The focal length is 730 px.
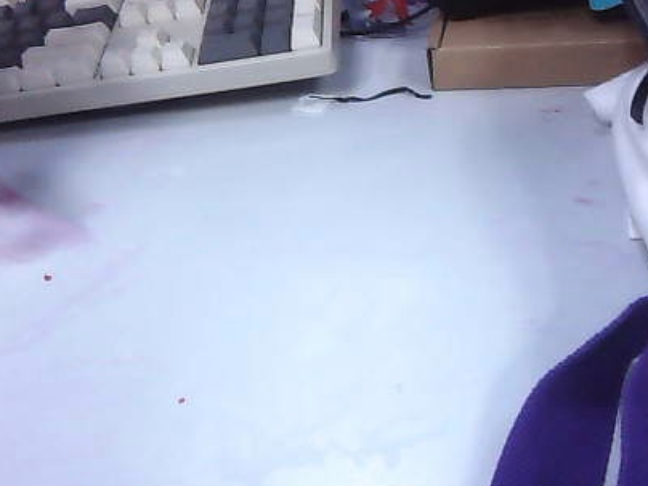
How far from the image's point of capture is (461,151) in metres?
0.399

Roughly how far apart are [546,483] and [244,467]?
10.4 centimetres

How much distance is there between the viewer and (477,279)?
0.317m

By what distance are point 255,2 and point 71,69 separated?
0.407 ft

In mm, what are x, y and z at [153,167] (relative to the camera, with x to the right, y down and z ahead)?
(-101, -44, 437)

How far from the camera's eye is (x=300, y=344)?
304mm

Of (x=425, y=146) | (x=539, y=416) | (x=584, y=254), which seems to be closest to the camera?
(x=539, y=416)

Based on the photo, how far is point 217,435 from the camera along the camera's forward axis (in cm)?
27.4

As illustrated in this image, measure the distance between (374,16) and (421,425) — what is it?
0.351 meters

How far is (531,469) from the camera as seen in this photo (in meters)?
0.225

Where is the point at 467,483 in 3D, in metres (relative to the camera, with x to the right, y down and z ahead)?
(0.048, 0.080, 0.241)

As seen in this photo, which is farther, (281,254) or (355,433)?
(281,254)

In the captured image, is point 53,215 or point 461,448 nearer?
point 461,448

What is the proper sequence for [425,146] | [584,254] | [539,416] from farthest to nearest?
[425,146] > [584,254] > [539,416]

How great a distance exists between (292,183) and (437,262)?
107mm

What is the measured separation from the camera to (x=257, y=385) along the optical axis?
29.0 cm

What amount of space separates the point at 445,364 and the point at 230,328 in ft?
0.315

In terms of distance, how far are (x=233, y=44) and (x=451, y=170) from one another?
6.54 inches

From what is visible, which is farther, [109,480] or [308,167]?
[308,167]

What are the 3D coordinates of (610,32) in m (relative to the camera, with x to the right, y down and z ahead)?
(0.166, -0.122, 0.419)

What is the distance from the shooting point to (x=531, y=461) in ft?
0.745

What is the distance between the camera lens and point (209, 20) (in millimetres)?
481

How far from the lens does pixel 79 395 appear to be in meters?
0.302
